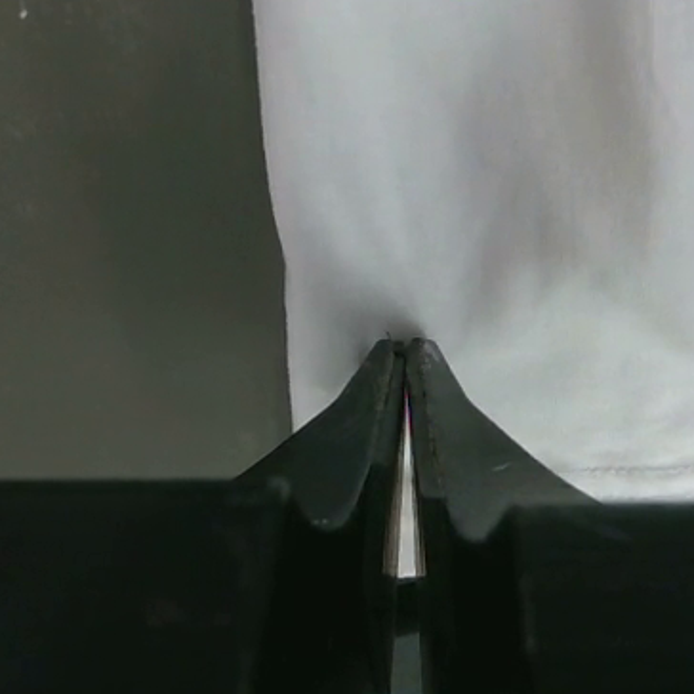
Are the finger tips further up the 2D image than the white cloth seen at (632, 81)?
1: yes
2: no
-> 2
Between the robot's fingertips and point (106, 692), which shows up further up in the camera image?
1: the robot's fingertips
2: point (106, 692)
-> 1
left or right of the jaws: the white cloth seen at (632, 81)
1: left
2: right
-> 2
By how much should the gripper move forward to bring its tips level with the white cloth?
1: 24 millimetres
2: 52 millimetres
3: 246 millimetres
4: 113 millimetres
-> 1
